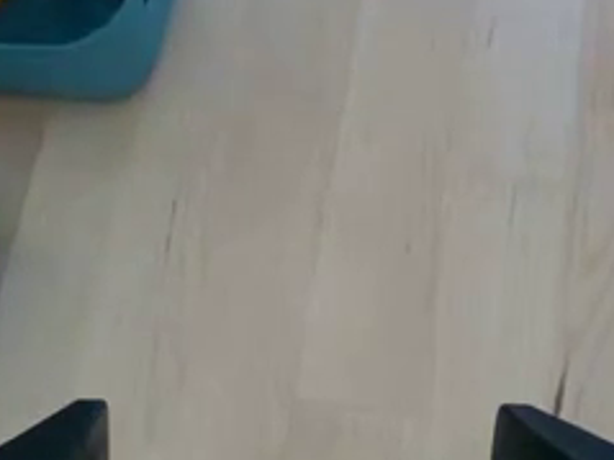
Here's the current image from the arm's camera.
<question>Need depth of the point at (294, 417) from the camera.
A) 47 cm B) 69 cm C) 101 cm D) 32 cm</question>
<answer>D)</answer>
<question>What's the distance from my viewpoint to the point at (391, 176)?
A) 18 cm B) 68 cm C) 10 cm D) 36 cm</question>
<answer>D)</answer>
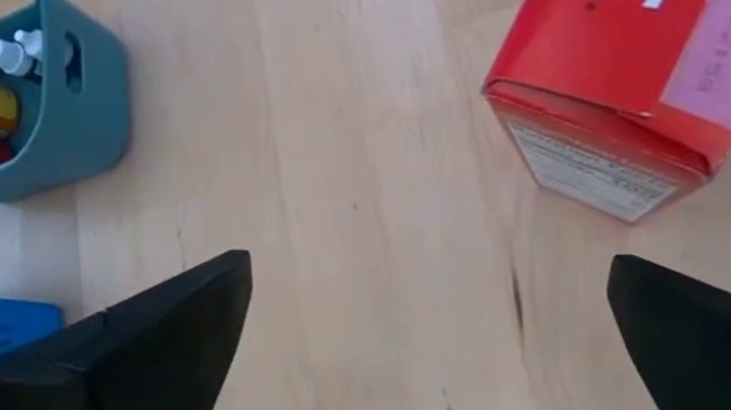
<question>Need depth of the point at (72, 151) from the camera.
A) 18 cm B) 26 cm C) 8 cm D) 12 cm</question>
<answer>B)</answer>
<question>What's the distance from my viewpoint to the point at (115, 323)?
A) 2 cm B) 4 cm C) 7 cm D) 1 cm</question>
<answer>C)</answer>
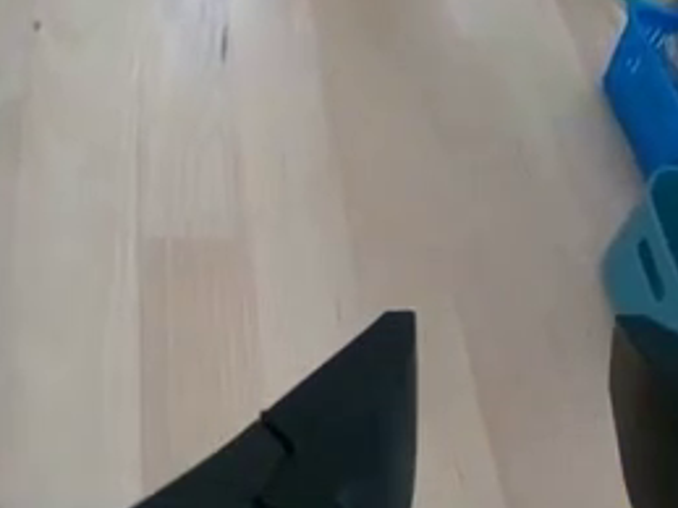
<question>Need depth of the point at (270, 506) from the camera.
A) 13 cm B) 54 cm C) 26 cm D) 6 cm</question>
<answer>D)</answer>
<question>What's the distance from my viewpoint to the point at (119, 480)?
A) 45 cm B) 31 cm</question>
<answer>B)</answer>
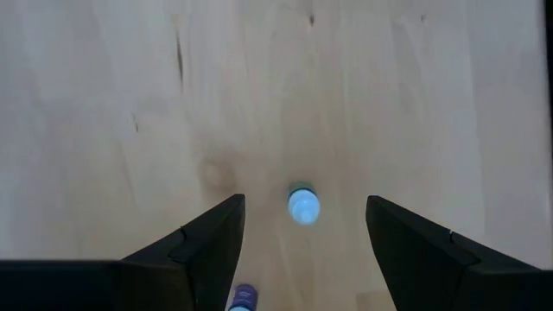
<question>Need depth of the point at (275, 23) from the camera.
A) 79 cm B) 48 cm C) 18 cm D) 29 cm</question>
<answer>C)</answer>
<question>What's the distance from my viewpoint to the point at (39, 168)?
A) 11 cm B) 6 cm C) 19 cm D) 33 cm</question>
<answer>C)</answer>
